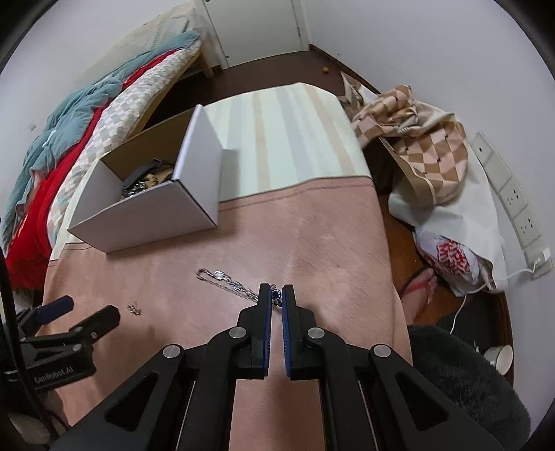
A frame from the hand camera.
Q1. what depth is the spot at (251, 107) at
Use cm.
A1. ~28.6 centimeters.

Q2. depth from camera for the spot at (369, 202)
Use cm.
A2. ~17.9 centimeters.

Q3. What's the camera's distance to the spot at (155, 217) (cm)?
A3. ~16.8 centimeters.

